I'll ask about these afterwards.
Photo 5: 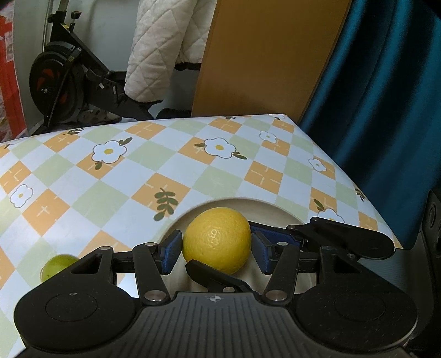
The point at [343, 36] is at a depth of 34 cm.
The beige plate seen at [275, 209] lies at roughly 24 cm from the camera.
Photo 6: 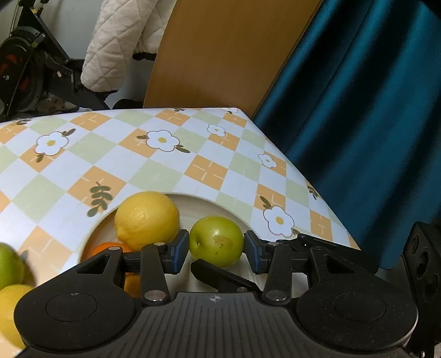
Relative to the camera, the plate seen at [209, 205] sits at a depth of 23 cm.
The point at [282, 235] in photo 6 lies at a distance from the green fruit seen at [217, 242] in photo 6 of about 17 cm.
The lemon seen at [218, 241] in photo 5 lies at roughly 14 cm from the camera.
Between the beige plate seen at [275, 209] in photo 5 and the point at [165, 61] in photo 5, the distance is 58 cm.
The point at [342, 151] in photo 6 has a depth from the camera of 43 cm.
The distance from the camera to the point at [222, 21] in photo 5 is 37 cm.
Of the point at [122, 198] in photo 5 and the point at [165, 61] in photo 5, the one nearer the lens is the point at [122, 198] in photo 5.
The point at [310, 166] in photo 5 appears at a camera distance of 37 cm.
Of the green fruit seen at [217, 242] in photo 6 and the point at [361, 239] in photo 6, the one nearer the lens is the green fruit seen at [217, 242] in photo 6.
